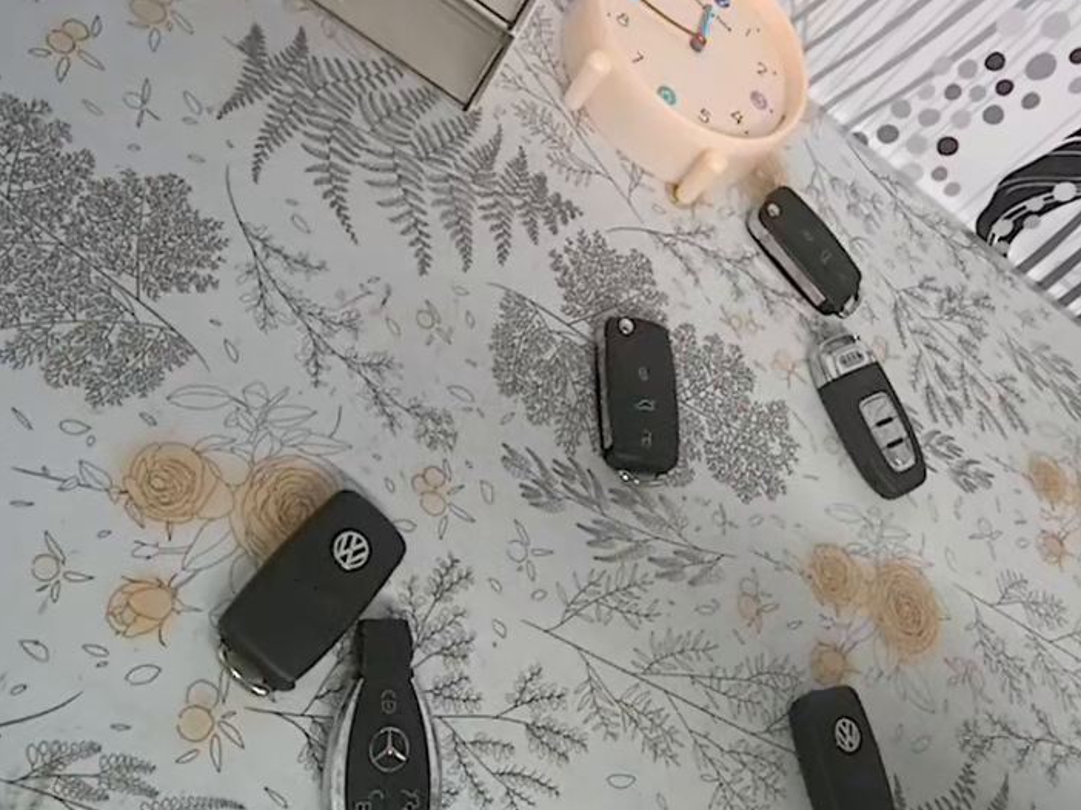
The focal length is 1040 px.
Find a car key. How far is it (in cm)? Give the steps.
Position in the image: (852, 385)
Endpoints: (830, 333), (905, 493)
Size in the image = √((905 − 830)² + (493 − 333)²) = 177 px
Real size ≈ 8.1 cm
Depth = focal length × real size / size in the image = 1040 × 8.1 / 177 = 47.6 cm
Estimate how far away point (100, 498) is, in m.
0.337
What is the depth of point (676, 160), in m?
0.500
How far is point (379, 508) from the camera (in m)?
0.364
